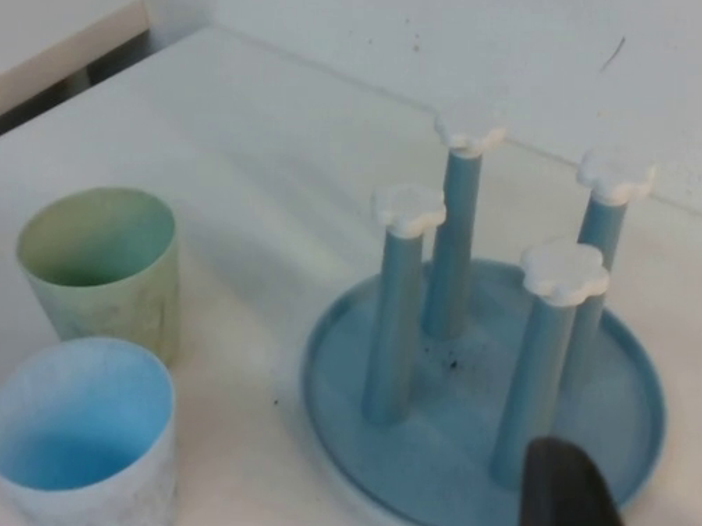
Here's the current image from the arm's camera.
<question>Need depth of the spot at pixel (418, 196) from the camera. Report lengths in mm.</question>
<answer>Roughly 369 mm</answer>
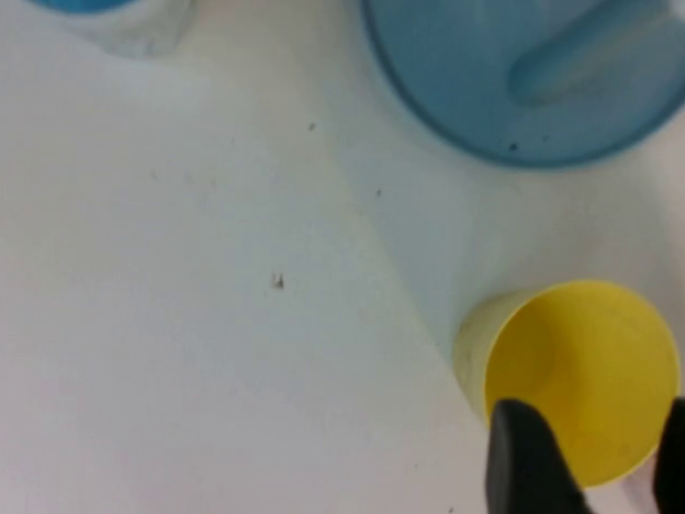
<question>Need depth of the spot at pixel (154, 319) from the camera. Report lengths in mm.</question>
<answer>Roughly 332 mm</answer>
